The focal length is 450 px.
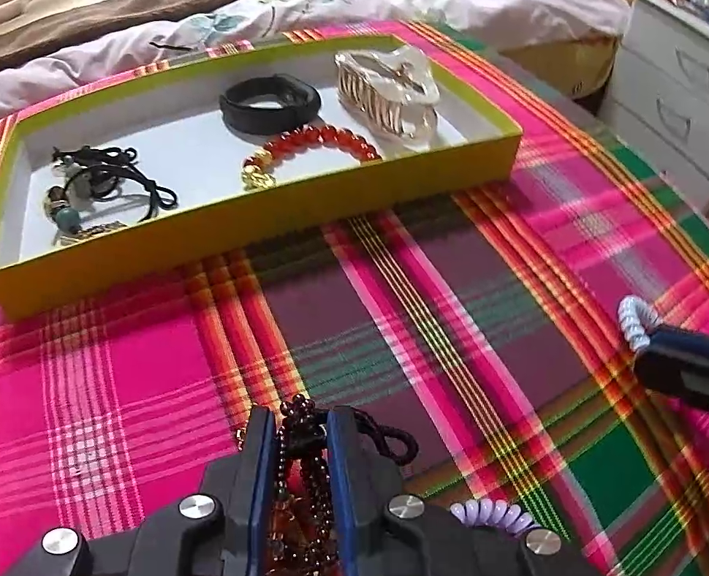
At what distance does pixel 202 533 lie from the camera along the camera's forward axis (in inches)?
2.72

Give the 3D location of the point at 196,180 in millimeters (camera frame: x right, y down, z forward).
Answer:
(-84, -58, 227)

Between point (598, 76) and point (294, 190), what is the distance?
1067mm

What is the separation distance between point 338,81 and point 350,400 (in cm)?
24.0

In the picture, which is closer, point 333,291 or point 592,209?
point 333,291

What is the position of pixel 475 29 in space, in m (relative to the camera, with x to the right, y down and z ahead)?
(0.237, -0.480, 0.719)

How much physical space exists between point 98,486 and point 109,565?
84mm

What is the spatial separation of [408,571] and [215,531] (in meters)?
0.036

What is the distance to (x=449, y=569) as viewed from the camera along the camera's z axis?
0.063 meters

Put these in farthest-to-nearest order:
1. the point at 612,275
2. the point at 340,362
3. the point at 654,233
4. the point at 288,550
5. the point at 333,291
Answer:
1. the point at 654,233
2. the point at 612,275
3. the point at 333,291
4. the point at 340,362
5. the point at 288,550

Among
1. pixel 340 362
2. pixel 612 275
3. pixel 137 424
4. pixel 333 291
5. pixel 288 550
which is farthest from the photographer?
pixel 612 275

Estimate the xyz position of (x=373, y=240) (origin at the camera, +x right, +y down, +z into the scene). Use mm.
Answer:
(9, -22, 212)

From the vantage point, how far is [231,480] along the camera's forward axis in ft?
0.281

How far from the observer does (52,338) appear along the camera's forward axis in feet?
0.534

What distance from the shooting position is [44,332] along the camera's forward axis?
164 millimetres

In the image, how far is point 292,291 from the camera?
0.620 ft

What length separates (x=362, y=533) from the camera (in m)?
0.073

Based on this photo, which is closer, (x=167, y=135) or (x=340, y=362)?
(x=340, y=362)

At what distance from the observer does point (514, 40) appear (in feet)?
2.554

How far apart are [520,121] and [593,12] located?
89.9 cm

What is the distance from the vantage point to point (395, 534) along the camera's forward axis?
0.244 ft

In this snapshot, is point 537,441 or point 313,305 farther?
point 313,305

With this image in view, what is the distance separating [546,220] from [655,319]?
0.272ft
